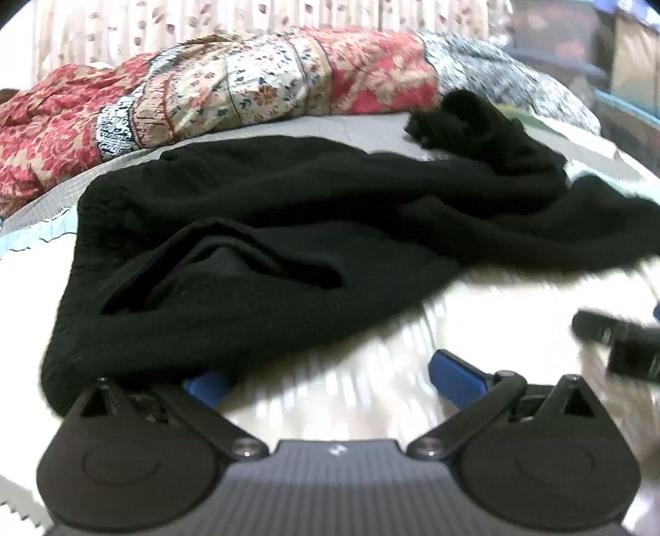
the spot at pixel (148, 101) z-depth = 357 mm
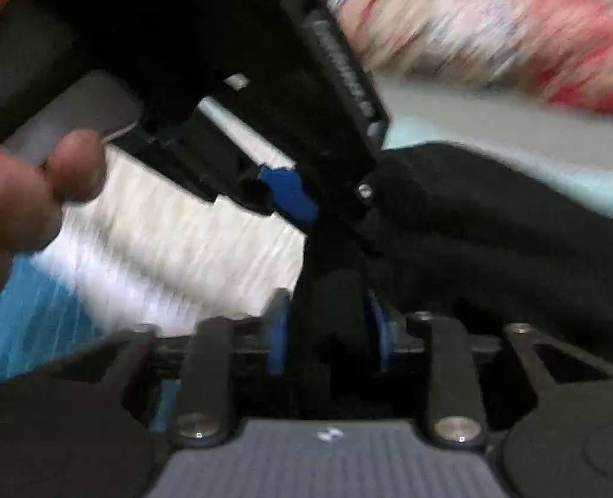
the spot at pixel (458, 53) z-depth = 603 mm
